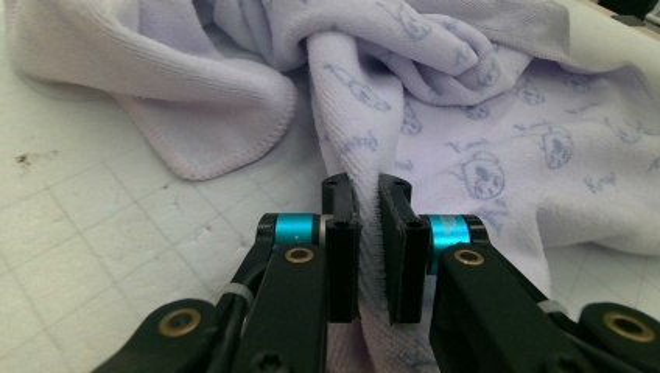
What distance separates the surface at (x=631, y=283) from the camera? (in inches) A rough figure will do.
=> Close to 6 in.
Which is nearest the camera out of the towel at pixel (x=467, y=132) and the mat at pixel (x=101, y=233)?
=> That would be the mat.
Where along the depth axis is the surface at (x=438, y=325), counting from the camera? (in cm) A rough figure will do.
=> That's 8 cm.
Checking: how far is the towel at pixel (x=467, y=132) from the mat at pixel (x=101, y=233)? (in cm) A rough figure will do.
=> It comes to 18 cm.
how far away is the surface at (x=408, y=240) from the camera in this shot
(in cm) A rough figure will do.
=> That's 8 cm.
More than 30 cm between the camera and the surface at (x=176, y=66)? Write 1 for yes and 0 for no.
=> 0
